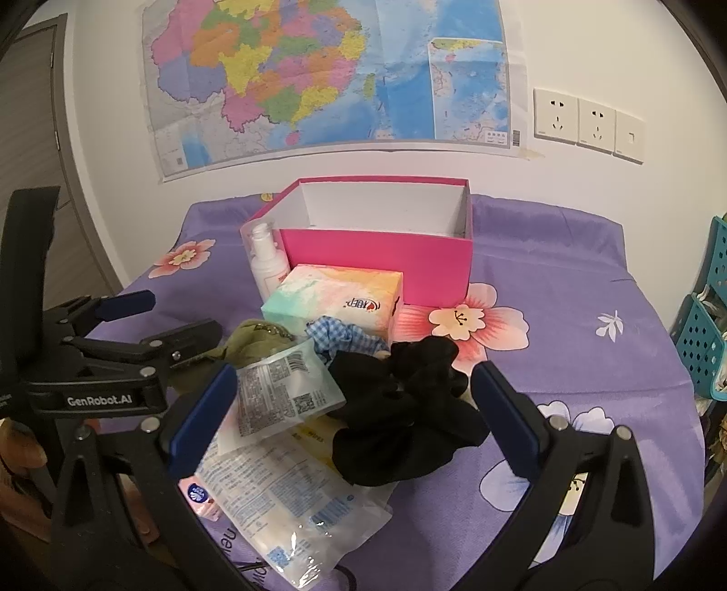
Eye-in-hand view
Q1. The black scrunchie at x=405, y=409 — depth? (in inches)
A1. 5.7 inches

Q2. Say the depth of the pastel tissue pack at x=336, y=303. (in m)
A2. 0.259 metres

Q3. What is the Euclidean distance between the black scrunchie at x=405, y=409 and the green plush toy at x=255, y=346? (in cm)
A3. 13.3 centimetres

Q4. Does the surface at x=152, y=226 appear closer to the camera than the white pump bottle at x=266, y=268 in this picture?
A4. nope

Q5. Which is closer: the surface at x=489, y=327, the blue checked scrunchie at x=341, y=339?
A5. the blue checked scrunchie at x=341, y=339

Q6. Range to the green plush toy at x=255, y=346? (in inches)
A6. 8.5 inches

